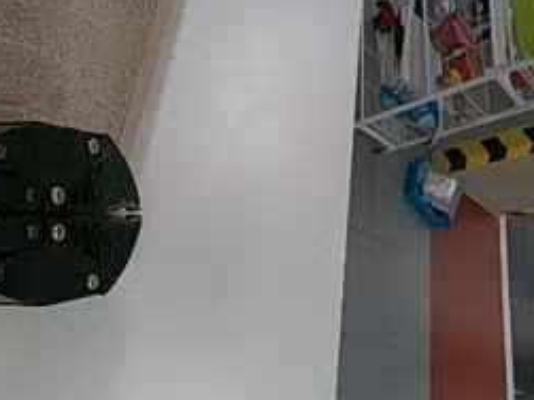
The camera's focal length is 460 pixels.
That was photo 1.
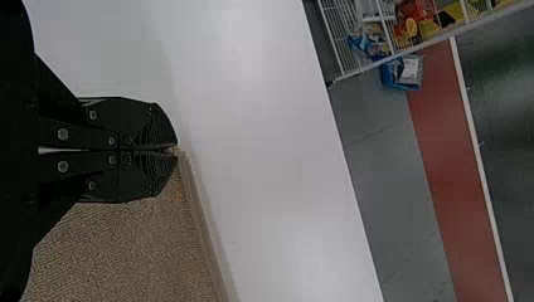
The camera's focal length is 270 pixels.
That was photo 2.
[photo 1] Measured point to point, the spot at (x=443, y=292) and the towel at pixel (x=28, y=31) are 2179 millimeters apart.
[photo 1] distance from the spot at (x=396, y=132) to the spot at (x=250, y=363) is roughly 1678 millimeters
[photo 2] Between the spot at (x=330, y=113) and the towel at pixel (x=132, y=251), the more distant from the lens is the spot at (x=330, y=113).
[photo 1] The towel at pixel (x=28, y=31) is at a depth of 239 millimeters.
